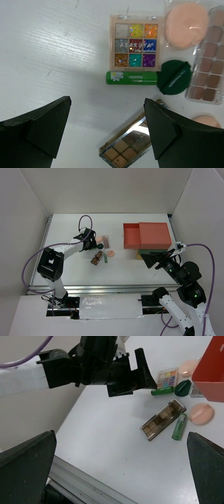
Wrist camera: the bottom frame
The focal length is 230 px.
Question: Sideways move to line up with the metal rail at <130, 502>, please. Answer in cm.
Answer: Right by 0.7 cm.

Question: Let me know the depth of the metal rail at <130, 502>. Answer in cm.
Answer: 54.5 cm.

